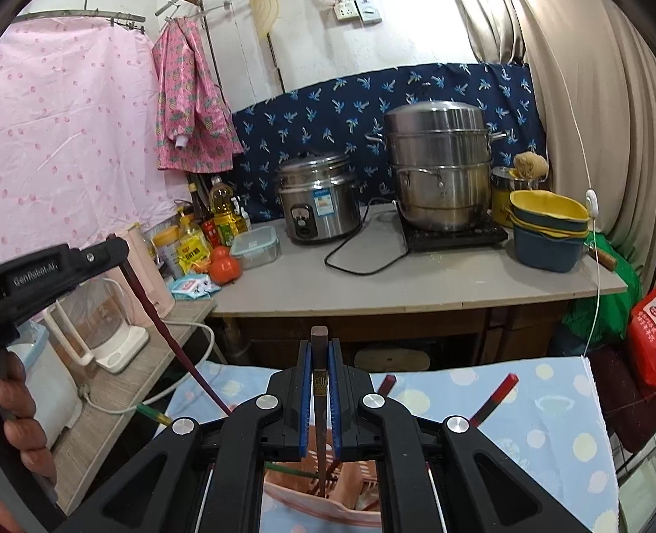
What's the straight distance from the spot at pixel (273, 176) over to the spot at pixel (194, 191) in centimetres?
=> 33.1 cm
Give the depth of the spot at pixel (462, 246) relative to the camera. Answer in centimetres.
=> 64.4 cm
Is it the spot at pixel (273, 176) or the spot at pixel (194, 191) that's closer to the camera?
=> the spot at pixel (194, 191)
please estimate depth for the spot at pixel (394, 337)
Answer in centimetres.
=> 67.8 cm
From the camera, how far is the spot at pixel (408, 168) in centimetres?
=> 59.9 cm
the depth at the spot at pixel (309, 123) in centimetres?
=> 90.3 cm
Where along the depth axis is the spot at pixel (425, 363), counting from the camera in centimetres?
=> 89.4 cm
